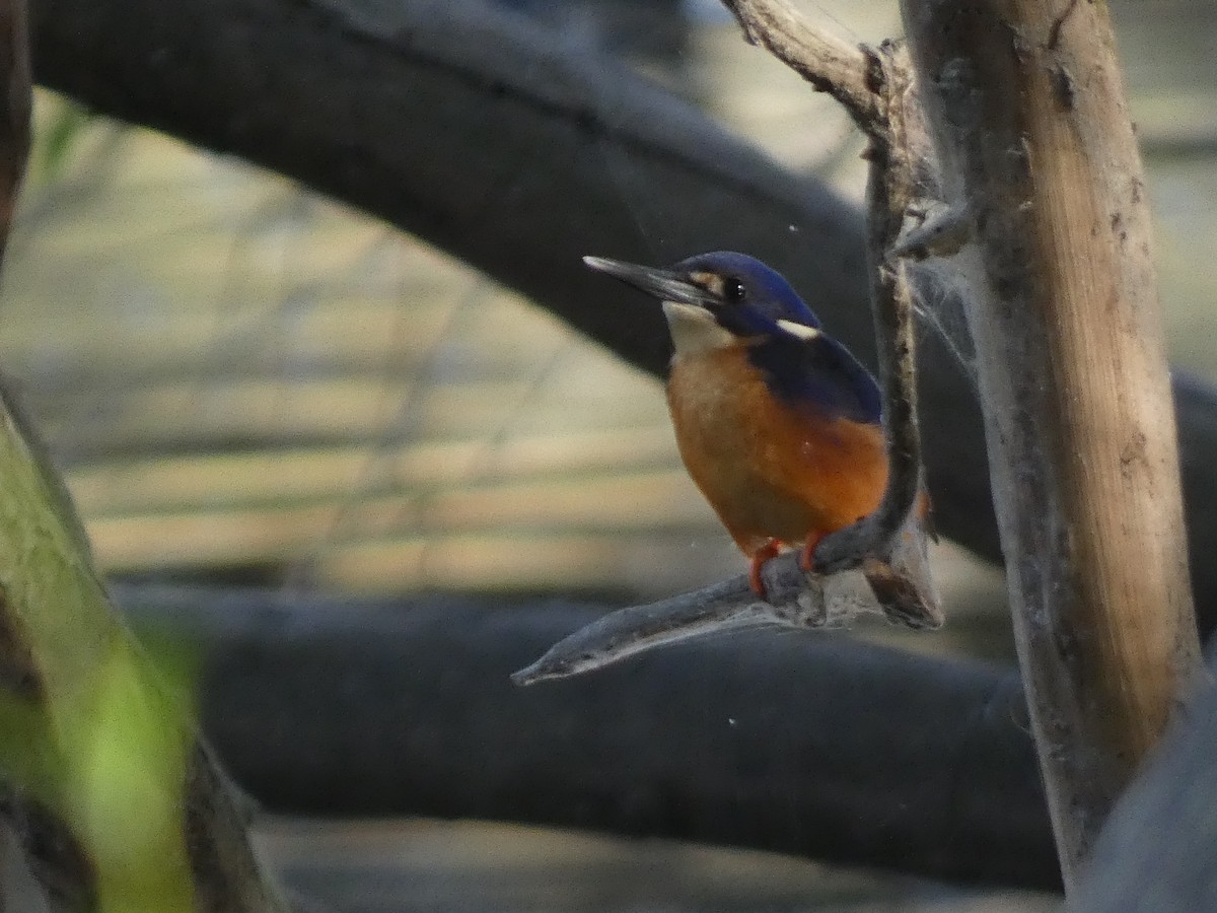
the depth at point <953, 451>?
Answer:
112.7 cm
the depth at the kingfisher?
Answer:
94.6 cm
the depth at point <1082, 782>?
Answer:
72.7 cm
